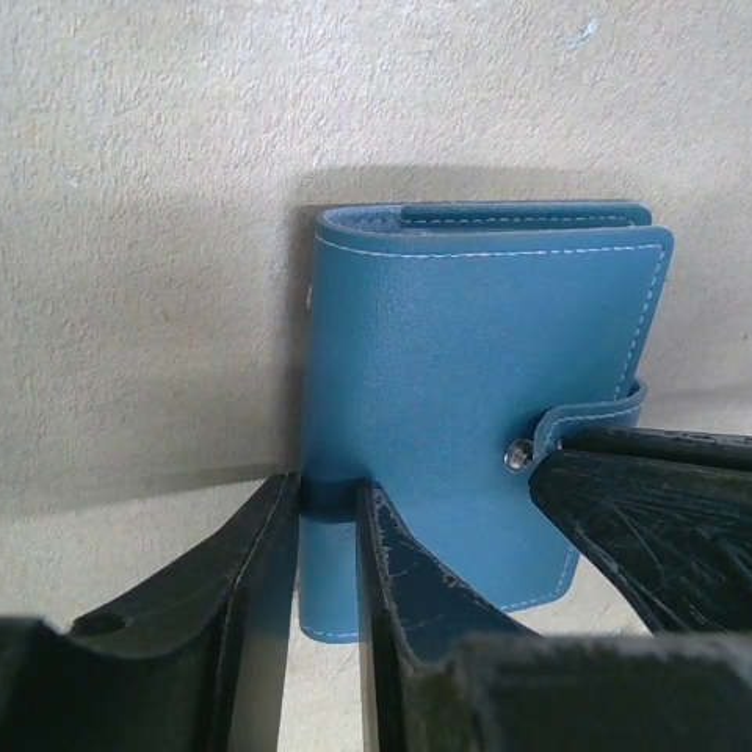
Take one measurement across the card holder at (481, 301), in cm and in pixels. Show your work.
Actual span ≈ 7.5 cm
Edges: (303, 419), (633, 424)
Span in pixels = sqrt((633 - 303)^2 + (424 - 419)^2) = 330 px
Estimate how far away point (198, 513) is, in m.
0.156
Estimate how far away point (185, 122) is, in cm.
11.5
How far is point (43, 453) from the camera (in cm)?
13.7
